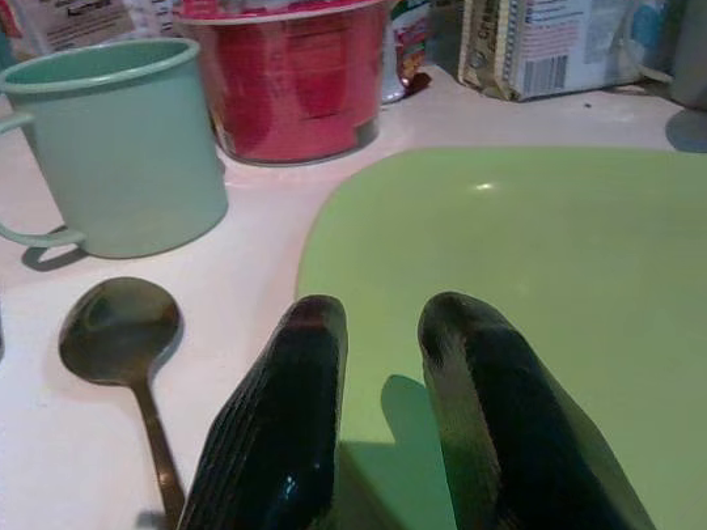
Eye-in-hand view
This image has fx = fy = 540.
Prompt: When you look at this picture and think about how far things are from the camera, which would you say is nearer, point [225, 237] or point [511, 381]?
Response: point [511, 381]

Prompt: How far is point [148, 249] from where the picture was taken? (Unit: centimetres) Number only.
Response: 24.6

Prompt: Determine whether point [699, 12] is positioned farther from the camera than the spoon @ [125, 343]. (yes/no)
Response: Yes

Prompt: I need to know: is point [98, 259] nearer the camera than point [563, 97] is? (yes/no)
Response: Yes

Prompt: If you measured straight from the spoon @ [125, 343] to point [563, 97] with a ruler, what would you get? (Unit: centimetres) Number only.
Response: 33.9

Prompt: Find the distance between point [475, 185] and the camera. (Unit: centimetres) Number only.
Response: 25.3

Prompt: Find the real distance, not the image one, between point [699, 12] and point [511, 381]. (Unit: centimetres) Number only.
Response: 35.4

